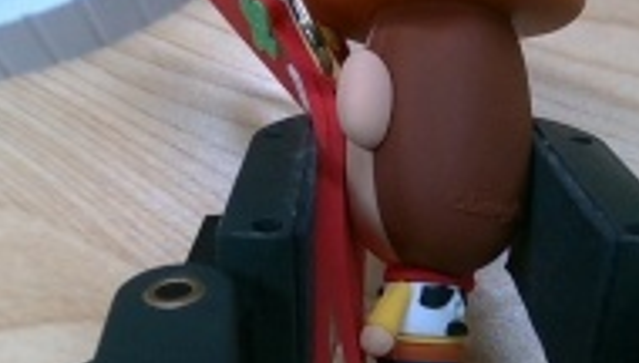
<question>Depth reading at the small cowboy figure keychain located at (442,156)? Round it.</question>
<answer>8 cm</answer>
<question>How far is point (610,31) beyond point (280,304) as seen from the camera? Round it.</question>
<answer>7 cm</answer>
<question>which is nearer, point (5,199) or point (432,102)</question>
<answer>point (432,102)</answer>
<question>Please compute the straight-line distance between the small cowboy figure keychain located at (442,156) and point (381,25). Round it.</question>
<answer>2 cm</answer>
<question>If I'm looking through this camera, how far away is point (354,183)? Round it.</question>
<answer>9 cm</answer>
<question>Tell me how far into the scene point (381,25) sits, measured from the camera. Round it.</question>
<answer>9 cm</answer>
